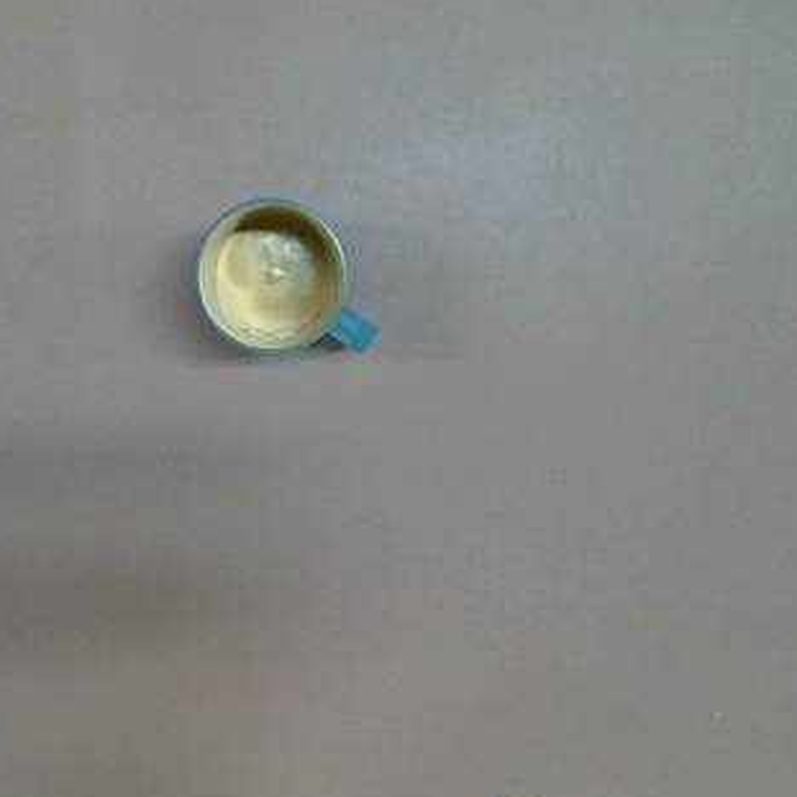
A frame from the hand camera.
Measure the width of the cup at pixel [272, 275] from the image. I need it in inches. Tell me briefly. About 3.4 inches.
Tell me the distance from the viewpoint to the cup at pixel [272, 275]. I need it in inches. Answer in a sentence. I'd say 24.2 inches.
